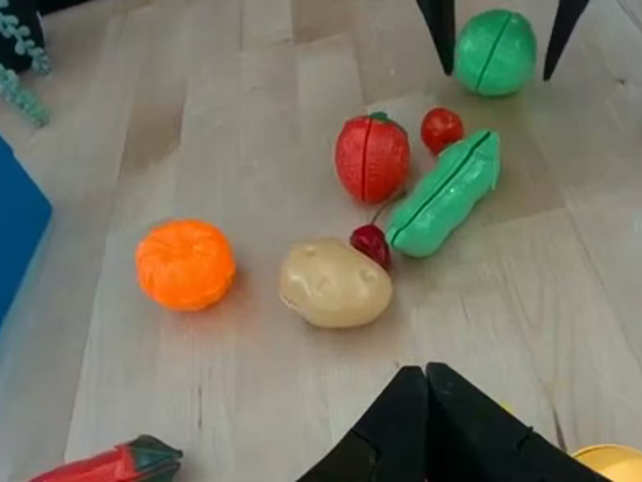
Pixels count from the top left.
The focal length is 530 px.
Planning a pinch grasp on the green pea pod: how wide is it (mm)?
29 mm.

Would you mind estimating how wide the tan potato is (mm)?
53 mm.

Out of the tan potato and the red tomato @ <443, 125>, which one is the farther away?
The red tomato.

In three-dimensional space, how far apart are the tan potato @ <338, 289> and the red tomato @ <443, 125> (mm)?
129 mm.

